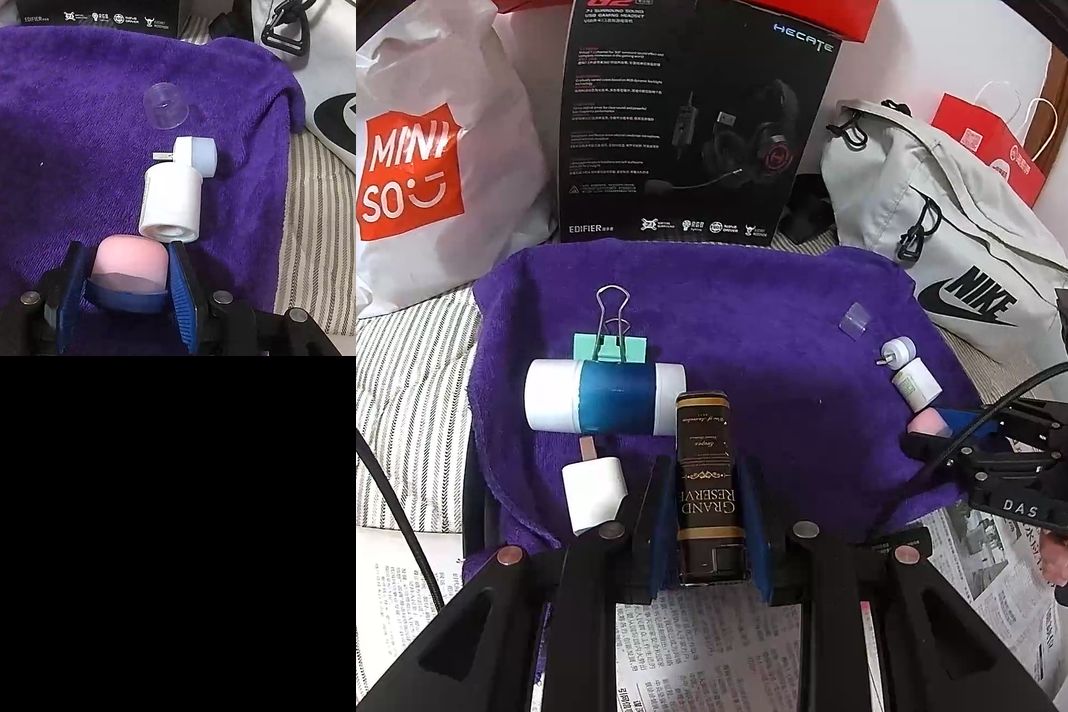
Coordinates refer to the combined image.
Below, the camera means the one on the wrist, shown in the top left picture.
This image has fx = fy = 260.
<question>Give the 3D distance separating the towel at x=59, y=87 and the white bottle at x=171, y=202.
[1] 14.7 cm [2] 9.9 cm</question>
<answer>1</answer>
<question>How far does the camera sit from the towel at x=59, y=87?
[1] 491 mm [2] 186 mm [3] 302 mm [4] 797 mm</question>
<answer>2</answer>
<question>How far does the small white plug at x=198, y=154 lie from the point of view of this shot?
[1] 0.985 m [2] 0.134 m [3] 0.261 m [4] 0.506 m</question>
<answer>2</answer>
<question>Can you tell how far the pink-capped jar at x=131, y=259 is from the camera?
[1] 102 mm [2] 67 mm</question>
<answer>1</answer>
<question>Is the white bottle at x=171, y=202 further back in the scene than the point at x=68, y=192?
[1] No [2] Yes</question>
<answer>1</answer>
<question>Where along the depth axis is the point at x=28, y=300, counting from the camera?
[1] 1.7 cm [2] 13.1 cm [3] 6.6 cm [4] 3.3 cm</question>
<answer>3</answer>
